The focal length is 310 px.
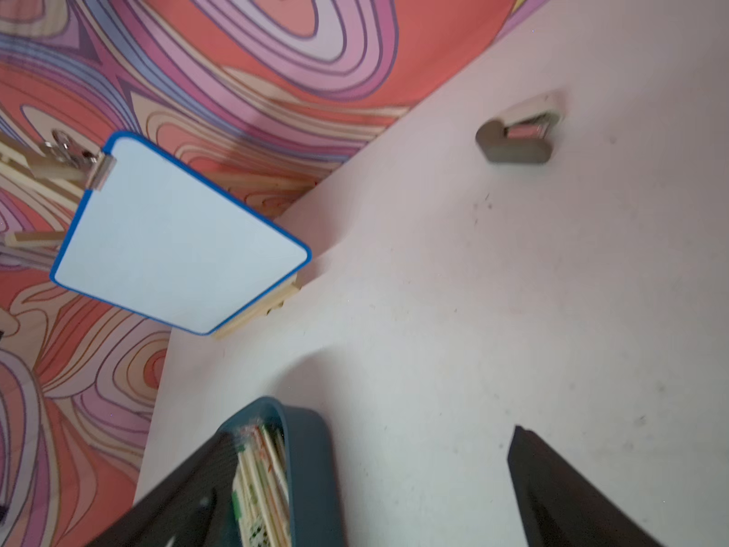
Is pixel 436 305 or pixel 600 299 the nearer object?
pixel 600 299

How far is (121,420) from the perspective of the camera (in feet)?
2.282

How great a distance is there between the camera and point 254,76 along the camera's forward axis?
0.394 m

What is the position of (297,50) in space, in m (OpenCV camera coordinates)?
(-0.079, -0.249, 0.371)

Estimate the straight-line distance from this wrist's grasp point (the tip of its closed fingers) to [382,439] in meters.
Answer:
0.219

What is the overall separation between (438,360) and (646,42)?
0.314 m

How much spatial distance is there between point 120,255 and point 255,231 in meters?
0.177

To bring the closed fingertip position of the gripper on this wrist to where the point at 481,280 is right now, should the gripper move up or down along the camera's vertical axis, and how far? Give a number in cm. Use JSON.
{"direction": "up", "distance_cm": 4.5}

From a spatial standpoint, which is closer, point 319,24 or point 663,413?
point 663,413

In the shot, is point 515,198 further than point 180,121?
No

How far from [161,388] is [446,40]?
822mm

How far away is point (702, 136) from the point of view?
0.671ft

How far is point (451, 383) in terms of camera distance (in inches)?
10.42

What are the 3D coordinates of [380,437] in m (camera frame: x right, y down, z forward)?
(0.016, 0.146, 0.292)

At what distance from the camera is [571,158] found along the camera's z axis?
10.24 inches

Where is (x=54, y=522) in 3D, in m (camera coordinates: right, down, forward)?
(-0.556, 0.418, 0.575)

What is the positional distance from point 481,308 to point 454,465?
0.121 m

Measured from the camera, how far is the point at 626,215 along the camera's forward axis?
219 mm

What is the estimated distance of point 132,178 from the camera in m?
0.300

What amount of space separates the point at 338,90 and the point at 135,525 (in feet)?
1.450

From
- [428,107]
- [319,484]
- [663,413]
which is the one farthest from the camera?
[428,107]

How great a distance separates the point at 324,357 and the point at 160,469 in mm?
440

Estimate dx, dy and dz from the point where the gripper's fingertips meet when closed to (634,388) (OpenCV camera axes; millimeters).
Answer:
(166, 17, 90)

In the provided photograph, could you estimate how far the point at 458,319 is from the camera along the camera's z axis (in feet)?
0.922

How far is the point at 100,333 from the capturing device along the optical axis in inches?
28.16

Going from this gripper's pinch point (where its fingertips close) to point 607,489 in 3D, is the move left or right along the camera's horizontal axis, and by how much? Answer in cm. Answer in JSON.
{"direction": "right", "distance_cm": 14.3}

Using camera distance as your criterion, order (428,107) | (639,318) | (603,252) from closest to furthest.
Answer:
(639,318) < (603,252) < (428,107)
